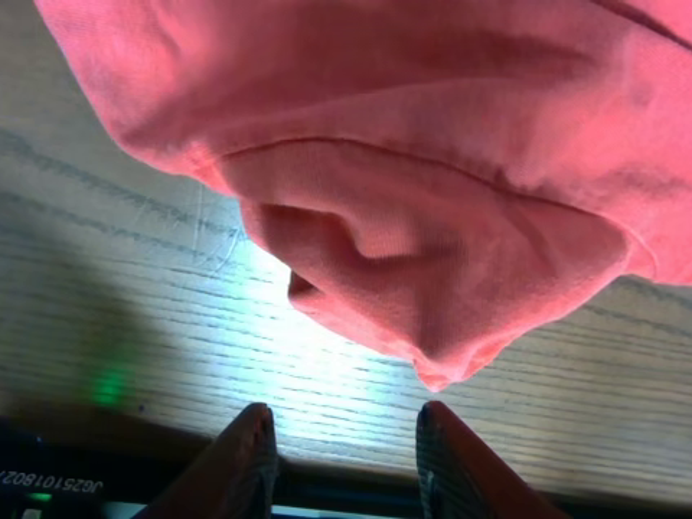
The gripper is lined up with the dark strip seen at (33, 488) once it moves 134 millimetres left and 104 millimetres down.
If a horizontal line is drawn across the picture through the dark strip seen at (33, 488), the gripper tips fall above it.
